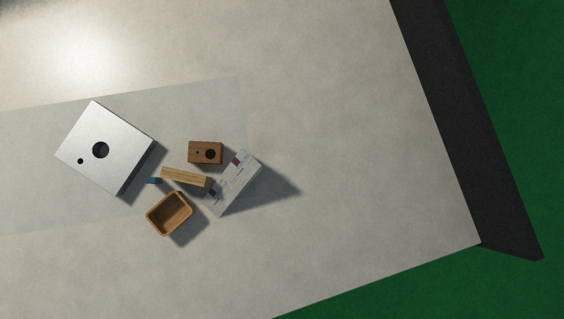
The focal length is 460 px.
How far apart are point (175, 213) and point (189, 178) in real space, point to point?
117 mm
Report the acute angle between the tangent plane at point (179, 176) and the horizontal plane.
0°
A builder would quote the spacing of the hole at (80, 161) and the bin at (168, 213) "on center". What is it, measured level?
225 mm
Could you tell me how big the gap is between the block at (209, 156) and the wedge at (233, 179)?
20 mm
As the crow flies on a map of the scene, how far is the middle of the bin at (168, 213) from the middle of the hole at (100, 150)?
205 mm
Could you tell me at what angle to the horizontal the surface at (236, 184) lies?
35°
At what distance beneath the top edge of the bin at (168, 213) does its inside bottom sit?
41 mm
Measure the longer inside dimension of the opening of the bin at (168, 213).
78 mm
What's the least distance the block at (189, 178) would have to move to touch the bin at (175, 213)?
22 mm
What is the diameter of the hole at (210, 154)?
23 mm
